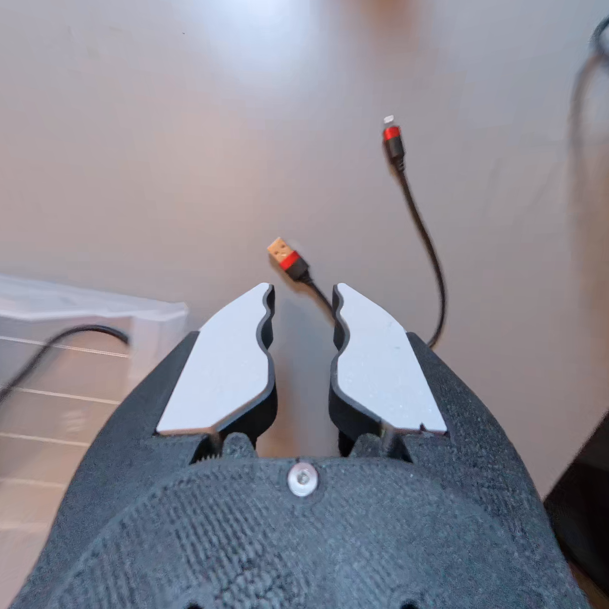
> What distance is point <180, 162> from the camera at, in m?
0.163 meters, roughly.
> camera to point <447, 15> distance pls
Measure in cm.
About 15.7 centimeters from the camera.
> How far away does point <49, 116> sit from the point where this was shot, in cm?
Maybe 15.6 centimeters.
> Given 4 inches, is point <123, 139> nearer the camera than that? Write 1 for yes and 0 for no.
0
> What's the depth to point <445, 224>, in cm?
The camera is 17.4 centimeters from point <445, 224>.
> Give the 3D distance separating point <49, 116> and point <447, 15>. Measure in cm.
Roughly 25.2 centimeters.
